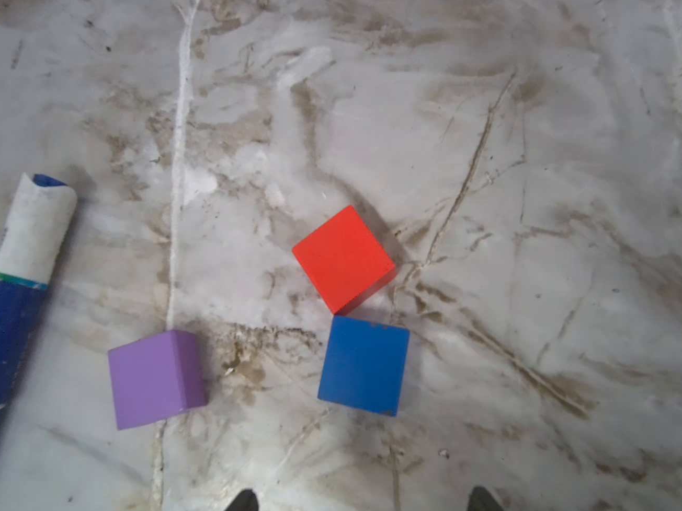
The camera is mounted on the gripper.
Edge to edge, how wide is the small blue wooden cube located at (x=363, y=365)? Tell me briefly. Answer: roughly 2.9 cm
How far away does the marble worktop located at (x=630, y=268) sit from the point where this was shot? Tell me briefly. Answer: It's roughly 13.8 cm from the lens.
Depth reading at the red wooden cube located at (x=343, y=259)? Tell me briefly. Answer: Its depth is about 13.6 cm.
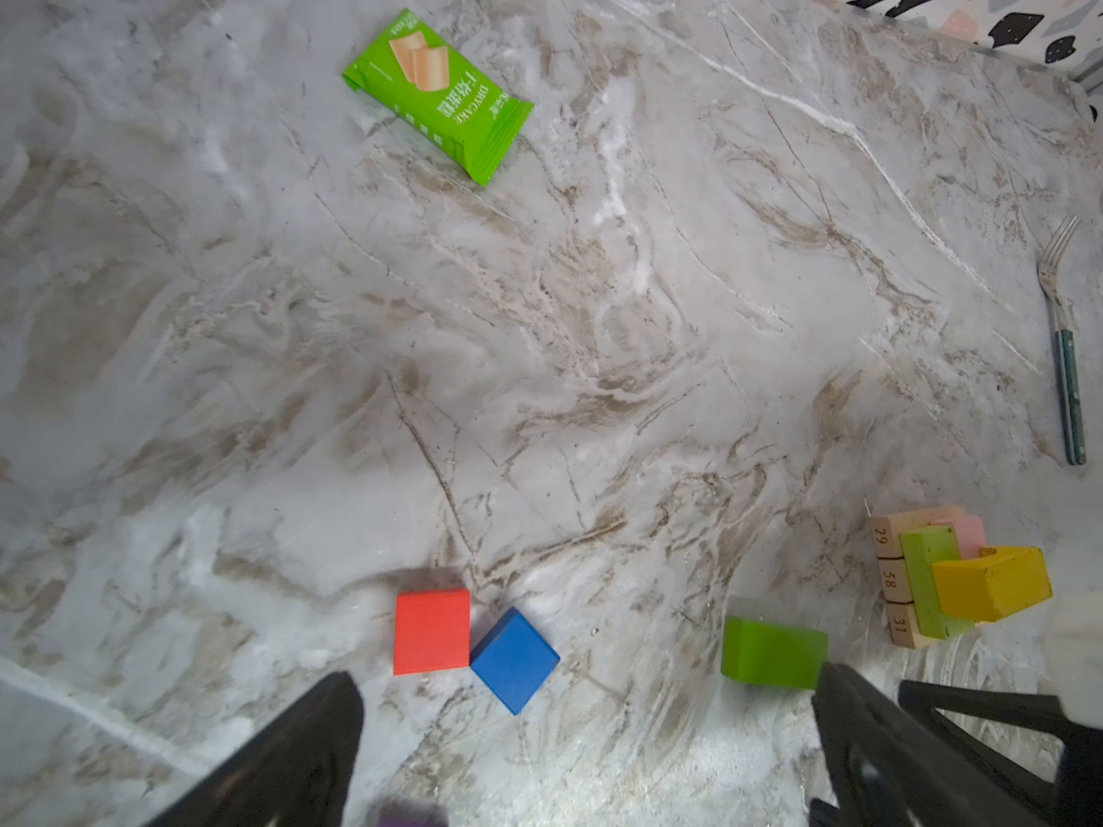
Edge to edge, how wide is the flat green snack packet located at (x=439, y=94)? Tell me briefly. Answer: roughly 4.6 cm
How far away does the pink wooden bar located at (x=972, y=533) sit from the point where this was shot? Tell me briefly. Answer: It's roughly 30.1 cm from the lens.
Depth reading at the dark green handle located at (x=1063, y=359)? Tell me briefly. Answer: Its depth is about 41.8 cm.
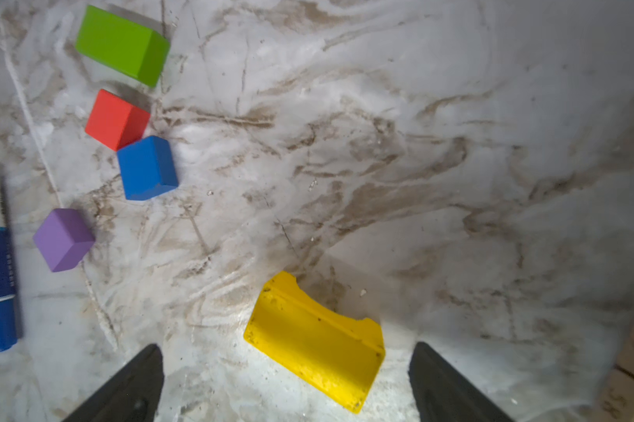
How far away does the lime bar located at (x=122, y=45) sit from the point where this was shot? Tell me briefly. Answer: It's roughly 16.5 cm from the lens.
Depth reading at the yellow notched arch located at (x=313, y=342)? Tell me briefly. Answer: Its depth is about 11.2 cm.
